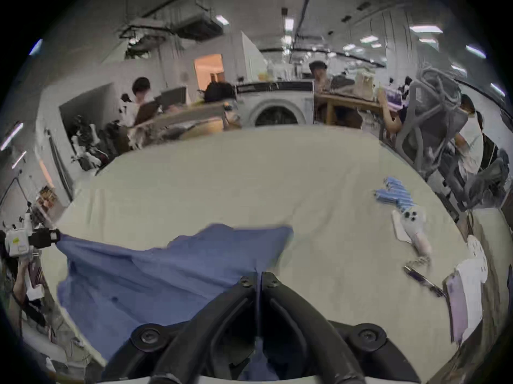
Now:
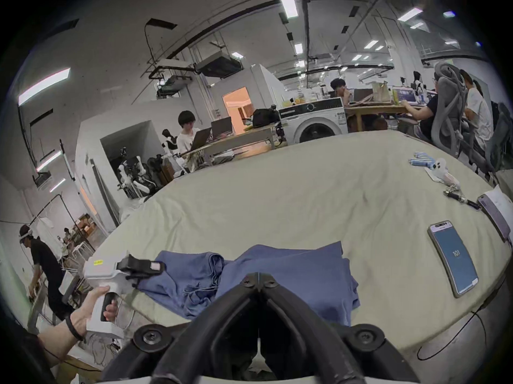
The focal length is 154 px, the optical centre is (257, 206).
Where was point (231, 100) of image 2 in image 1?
[202, 65]
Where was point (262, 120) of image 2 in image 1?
[216, 94]
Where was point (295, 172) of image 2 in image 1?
[219, 178]
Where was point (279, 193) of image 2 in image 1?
[187, 213]
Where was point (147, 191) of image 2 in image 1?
[98, 163]
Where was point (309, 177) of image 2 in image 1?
[229, 192]
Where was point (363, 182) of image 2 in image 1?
[291, 217]
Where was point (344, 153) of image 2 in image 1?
[290, 156]
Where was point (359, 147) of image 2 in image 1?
[313, 149]
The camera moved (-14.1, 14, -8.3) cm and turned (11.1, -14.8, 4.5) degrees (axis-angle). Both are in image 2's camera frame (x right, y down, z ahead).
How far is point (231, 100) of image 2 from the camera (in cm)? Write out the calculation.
Match in image 1: (202, 65)
Lens distortion: too large to triangulate
Depth ≈ 524.2 cm
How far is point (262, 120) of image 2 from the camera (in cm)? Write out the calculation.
Match in image 1: (216, 94)
Lens distortion: too large to triangulate
Depth ≈ 122.2 cm
